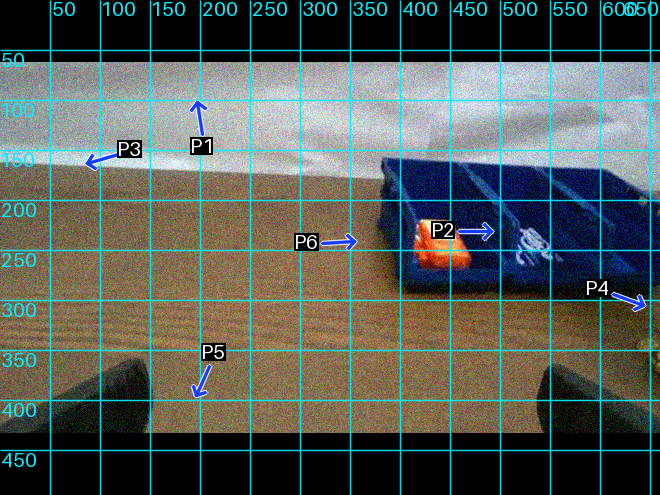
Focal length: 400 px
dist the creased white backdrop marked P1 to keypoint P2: 17 inches
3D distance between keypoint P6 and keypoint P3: 17 inches
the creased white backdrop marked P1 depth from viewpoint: 22 inches
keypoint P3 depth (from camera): 23 inches
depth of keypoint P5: 11 inches
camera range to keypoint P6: 19 inches
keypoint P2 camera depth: 16 inches
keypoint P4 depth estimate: 16 inches
